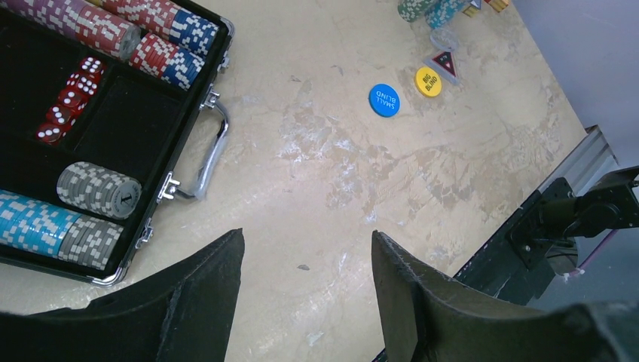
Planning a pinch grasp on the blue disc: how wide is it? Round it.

5cm

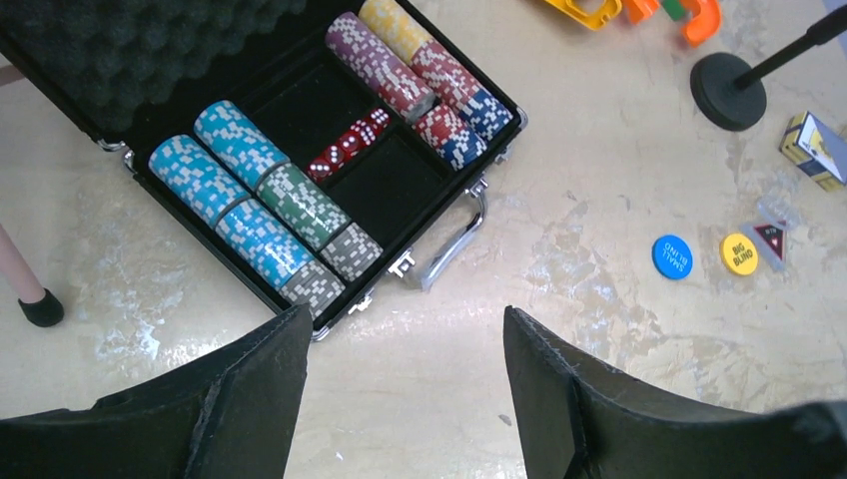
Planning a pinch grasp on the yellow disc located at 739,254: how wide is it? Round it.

5cm

